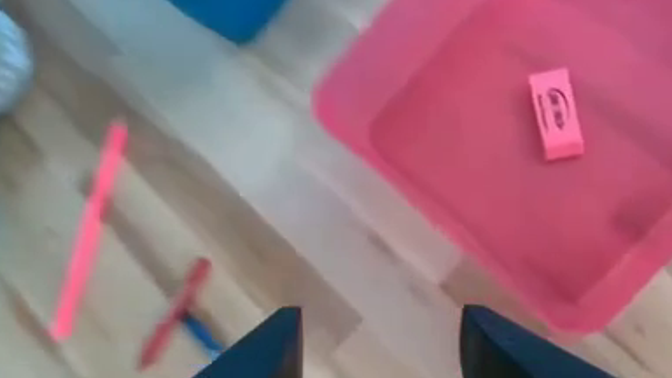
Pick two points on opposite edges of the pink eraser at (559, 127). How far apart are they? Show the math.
Physical span ≈ 5.1 cm
Endpoints: (547, 72), (566, 158)
Apparent span = √((566 - 547)² + (158 - 72)²) = 88 px
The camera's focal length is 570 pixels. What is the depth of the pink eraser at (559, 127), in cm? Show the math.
Depth = focal length · physical span / apparent span = 570 · 5.1 / 88 = 33.0 cm
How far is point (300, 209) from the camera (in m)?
0.370
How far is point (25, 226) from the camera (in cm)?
43.5
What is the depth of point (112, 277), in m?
0.406
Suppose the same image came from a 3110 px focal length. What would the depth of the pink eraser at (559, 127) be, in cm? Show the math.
Depth = focal length · physical span / apparent span = 3110 · 5.1 / 88 = 180.2 cm
